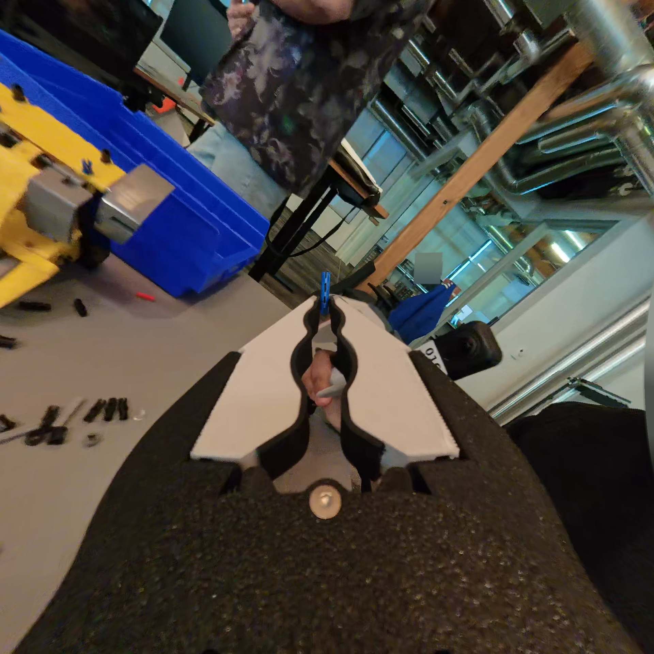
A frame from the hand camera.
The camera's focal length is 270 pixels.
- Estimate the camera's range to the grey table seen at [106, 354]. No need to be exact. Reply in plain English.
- Its depth is about 21 cm.
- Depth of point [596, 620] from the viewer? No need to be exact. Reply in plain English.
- It's roughly 4 cm from the lens.
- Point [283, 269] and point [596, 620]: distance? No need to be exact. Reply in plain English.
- Approximately 324 cm.
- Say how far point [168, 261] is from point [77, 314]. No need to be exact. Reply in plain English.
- Best guess: 10 cm.
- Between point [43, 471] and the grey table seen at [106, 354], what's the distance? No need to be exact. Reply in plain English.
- 9 cm or so.
